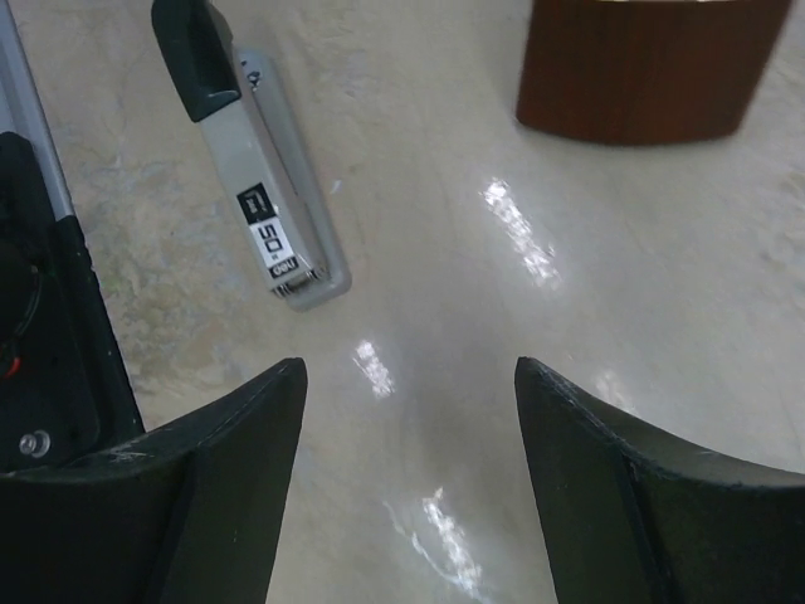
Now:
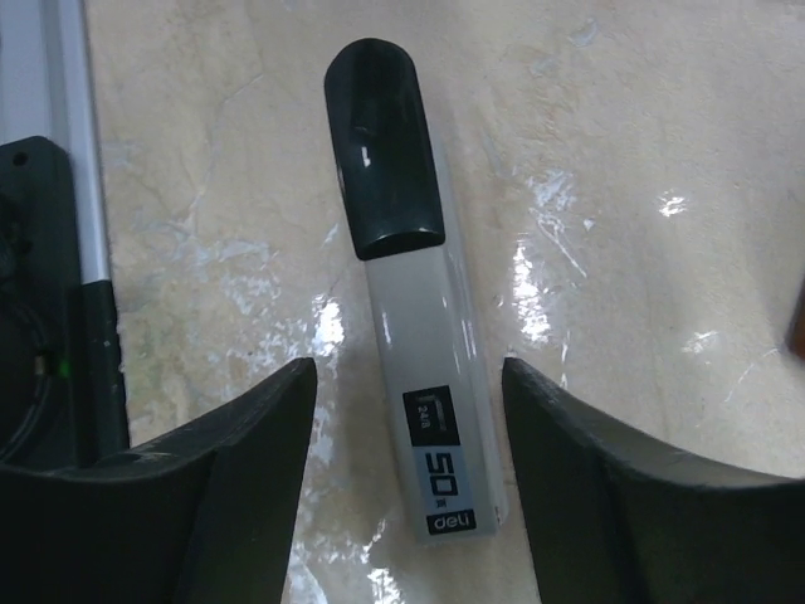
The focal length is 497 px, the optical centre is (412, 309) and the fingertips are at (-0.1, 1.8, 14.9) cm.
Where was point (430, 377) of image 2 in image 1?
[249, 180]
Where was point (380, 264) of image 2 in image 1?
[206, 122]
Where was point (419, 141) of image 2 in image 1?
[207, 34]
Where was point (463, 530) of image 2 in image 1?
[296, 274]
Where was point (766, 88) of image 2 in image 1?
out of view
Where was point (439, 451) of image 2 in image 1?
[265, 224]
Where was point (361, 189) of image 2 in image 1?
[182, 76]
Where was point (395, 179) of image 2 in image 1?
[200, 63]
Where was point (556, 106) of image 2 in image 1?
[343, 9]
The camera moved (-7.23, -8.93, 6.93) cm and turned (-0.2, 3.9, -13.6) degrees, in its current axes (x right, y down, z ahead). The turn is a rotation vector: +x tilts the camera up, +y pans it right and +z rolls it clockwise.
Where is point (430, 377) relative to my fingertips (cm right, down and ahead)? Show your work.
In image 1: (249, 180)
Lens distortion: small
With the camera's turn undone = (249, 180) rotated by (0.2, -3.9, 13.6) degrees = (247, 136)
Shift in y = 136 - 377 = -241 px
Pixels from centre = 136 - 309 = -173 px
Depth = (focal length × move down - pixels from centre × move ahead) / shift = (497 × (-8.93) - (-173) × 6.93) / (-241) = (-4438.21 - (-1198.89)) / (-241) = -3239.32 / (-241) = 13.4 cm
Right of the camera = (x - centre x) × depth / focal length = (430 - 412) × 13.4 / 497 = 0.5 cm
Down from the camera = (y - centre y) × depth / focal length = (377 - 309) × 13.4 / 497 = 1.8 cm
From the fingertips = (right, down, depth) - fingertips = (0.5, 1.8, 13.4) - (-0.1, 1.8, 14.9) = (0.6, 0.0, -1.5) cm
Between the fingers? maybe
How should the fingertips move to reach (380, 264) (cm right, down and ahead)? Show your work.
In image 1: (206, 122)
Lens distortion: small
With the camera's turn undone = (206, 122) rotated by (0.2, -3.9, 13.6) degrees = (217, 66)
Shift in y = 66 - 264 = -198 px
Pixels from centre = 66 - 309 = -243 px
Depth = (focal length × move down - pixels from centre × move ahead) / shift = (497 × (-8.93) - (-243) × 6.93) / (-198) = (-4438.21 - (-1683.99)) / (-198) = -2754.22 / (-198) = 13.9 cm
Right of the camera = (x - centre x) × depth / focal length = (380 - 412) × 13.9 / 497 = -0.9 cm
Down from the camera = (y - centre y) × depth / focal length = (264 - 309) × 13.9 / 497 = -1.3 cm
From the fingertips = (right, down, depth) - fingertips = (-0.9, -1.3, 13.9) - (-0.1, 1.8, 14.9) = (-0.8, -3.1, -1.0) cm
Between the fingers? no
